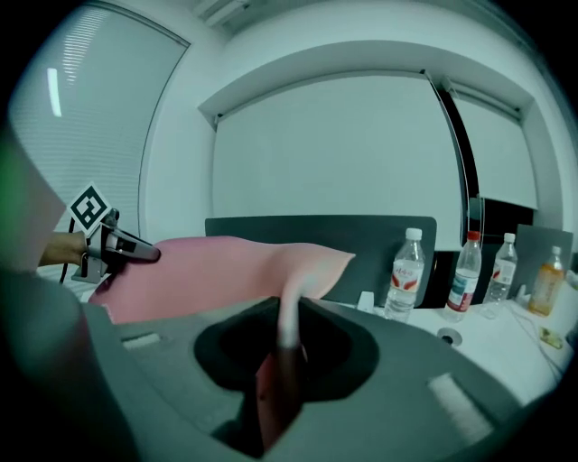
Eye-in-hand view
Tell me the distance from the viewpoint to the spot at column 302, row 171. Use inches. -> 21.9 in.
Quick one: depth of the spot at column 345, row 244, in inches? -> 12.8 in.
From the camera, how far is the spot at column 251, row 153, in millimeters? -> 653 mm.
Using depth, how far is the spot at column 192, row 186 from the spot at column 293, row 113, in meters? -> 0.695 m.
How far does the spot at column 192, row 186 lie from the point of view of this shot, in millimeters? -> 702 mm.
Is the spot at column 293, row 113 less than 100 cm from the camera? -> Yep.
